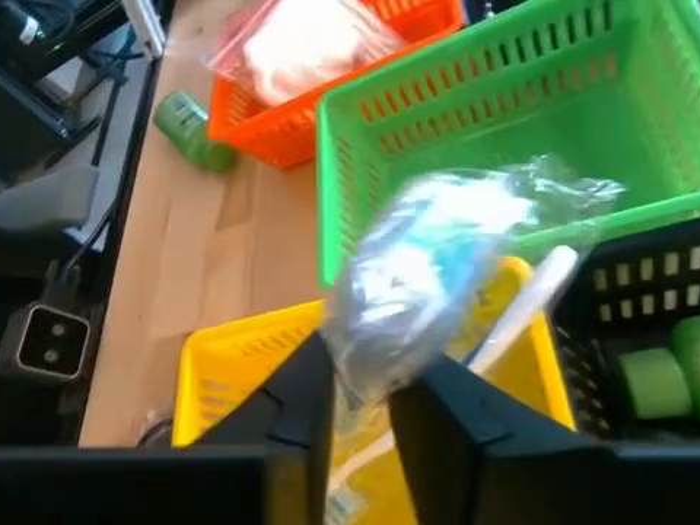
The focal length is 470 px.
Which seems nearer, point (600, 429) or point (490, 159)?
point (600, 429)

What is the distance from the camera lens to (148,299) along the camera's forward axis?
330 millimetres

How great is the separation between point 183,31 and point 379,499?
476 mm

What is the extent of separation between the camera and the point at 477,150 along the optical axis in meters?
0.251

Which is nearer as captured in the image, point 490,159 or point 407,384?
point 407,384

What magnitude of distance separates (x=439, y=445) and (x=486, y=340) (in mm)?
81

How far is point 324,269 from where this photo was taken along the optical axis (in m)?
0.195

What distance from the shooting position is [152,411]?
285mm

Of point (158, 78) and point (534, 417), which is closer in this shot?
point (534, 417)

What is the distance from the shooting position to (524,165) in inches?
9.24

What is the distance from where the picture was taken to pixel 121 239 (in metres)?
0.375

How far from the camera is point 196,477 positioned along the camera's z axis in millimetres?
33

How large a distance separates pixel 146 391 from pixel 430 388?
0.270m

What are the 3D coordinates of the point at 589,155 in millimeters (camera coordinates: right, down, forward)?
(110, -49, 223)

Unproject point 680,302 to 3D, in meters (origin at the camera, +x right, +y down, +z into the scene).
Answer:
(0.117, 0.014, 0.173)

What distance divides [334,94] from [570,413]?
17.7cm

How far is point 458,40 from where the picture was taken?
0.214 m
